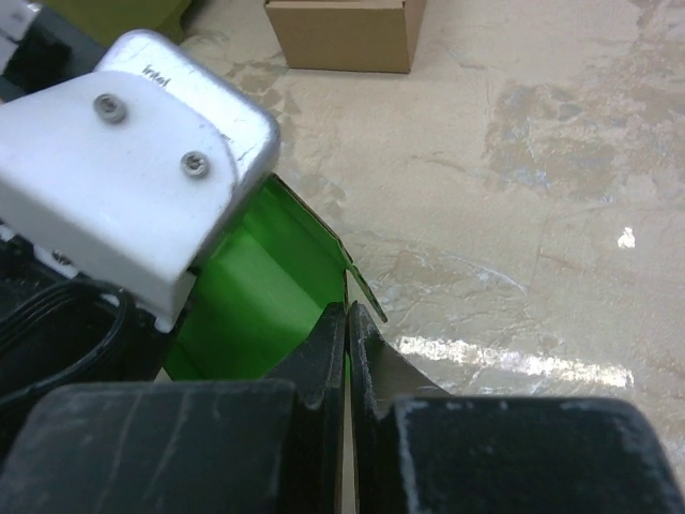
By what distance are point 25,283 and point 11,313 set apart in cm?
1.3

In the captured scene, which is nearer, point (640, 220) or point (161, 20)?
point (640, 220)

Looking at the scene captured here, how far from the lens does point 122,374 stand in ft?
0.425

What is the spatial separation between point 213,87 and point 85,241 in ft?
0.144

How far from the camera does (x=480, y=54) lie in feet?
0.935

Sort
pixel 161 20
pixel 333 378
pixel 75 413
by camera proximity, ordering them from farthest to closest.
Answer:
pixel 161 20, pixel 333 378, pixel 75 413

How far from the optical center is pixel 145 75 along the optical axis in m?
0.086

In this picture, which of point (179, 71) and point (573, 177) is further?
point (573, 177)

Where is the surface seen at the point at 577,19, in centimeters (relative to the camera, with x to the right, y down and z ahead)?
(15.3, -16.4, 28.1)

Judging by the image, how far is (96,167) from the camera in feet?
0.269

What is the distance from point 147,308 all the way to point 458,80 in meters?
0.245

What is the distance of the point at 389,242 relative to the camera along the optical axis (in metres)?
0.245

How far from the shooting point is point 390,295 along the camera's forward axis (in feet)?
0.765

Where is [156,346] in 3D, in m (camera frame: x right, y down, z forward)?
(-0.062, 0.026, 0.133)

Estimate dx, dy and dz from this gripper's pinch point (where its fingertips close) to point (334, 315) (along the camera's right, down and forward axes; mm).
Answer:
(-4, -2, -19)

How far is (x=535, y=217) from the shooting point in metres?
0.234

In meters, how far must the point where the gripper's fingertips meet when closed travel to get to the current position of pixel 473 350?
0.095

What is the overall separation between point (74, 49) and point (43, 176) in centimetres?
2.8

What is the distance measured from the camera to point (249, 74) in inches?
12.51

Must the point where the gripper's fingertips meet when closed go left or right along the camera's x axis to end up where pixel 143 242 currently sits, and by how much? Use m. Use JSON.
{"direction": "left", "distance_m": 0.041}

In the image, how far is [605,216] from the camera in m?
0.227

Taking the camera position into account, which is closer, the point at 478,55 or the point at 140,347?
the point at 140,347

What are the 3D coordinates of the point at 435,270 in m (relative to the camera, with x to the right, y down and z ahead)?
(0.047, 0.004, 0.234)

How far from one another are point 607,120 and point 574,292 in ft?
0.369

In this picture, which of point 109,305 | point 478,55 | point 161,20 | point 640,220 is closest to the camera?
point 109,305

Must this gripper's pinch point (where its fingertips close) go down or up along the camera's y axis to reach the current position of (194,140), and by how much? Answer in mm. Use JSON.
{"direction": "up", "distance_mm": 44}

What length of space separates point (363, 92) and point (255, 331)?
17.7 centimetres
